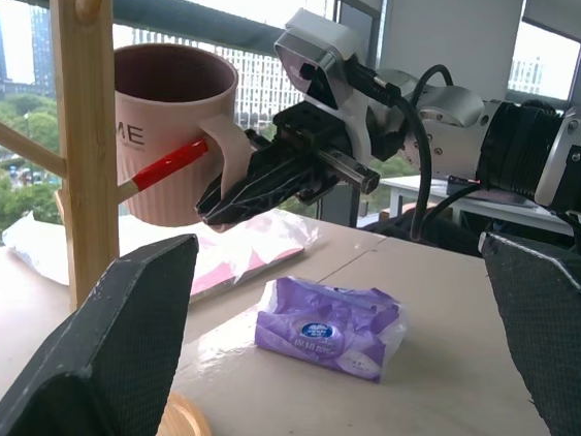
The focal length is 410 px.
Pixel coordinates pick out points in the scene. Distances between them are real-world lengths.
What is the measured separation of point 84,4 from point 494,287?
0.626 feet

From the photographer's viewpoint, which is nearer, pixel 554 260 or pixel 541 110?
pixel 554 260

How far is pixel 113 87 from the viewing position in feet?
0.64

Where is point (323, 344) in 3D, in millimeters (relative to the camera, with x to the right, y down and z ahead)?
(30, 116, 370)

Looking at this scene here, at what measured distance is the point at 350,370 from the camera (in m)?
0.36

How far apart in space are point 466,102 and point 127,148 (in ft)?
0.73

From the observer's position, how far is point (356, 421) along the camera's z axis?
310mm

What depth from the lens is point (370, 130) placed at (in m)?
0.28

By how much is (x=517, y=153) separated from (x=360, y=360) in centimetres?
21.4

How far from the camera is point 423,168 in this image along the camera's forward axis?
0.26 m

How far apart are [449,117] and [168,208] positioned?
19.4cm

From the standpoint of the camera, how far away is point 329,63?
22.4 cm

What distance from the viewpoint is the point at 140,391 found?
6.8 centimetres

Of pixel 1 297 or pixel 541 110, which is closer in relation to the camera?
pixel 541 110

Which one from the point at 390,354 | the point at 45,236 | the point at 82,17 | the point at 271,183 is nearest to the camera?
the point at 82,17

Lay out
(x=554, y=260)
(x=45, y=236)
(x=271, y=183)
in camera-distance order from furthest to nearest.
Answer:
(x=45, y=236) > (x=271, y=183) > (x=554, y=260)

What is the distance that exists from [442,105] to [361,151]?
0.211 ft

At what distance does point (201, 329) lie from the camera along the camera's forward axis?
42.7 cm

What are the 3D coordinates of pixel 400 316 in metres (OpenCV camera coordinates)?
(0.107, 0.096, 0.391)

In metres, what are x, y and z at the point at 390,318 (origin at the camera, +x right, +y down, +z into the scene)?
(0.094, 0.095, 0.380)

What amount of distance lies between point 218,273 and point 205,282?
2.7 cm

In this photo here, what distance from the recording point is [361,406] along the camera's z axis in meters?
0.33

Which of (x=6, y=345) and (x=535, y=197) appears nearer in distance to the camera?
(x=535, y=197)
